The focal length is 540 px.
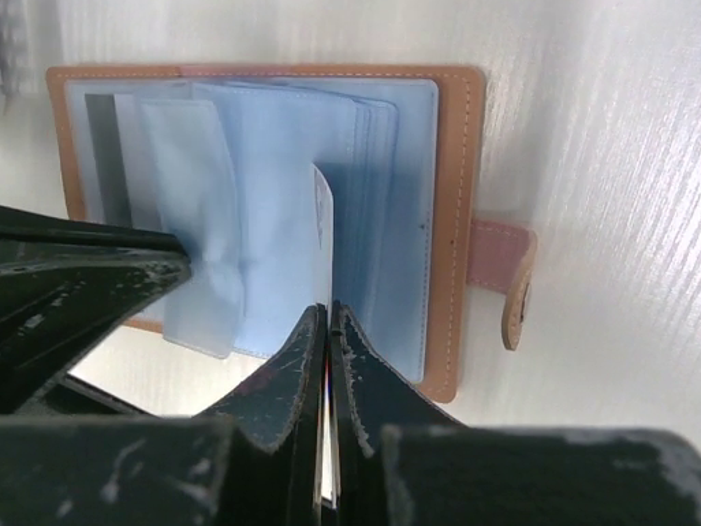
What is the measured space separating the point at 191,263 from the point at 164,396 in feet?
0.252

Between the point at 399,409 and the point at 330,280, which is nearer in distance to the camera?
the point at 399,409

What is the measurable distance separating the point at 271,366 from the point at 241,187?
0.092 metres

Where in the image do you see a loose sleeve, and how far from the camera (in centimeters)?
(201, 273), 19.2 centimeters

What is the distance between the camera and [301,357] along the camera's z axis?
0.338 ft

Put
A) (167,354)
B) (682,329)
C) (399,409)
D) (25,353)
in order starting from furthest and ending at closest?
1. (167,354)
2. (25,353)
3. (682,329)
4. (399,409)

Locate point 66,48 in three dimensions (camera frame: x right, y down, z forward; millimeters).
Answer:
(-108, -81, 197)

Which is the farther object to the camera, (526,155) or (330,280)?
(330,280)

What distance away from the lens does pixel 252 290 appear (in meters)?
0.188

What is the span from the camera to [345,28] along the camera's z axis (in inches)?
6.06

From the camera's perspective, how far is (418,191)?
0.154 m

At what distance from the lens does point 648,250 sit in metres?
0.142

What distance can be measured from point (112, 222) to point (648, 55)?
0.184 meters

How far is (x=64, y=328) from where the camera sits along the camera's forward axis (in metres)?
0.173

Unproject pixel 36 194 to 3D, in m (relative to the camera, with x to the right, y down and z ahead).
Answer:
(-0.136, -0.030, 0.227)

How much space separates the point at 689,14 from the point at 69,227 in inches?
7.08

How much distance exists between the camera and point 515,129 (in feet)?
0.475

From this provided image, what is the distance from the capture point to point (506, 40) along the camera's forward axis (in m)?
0.139
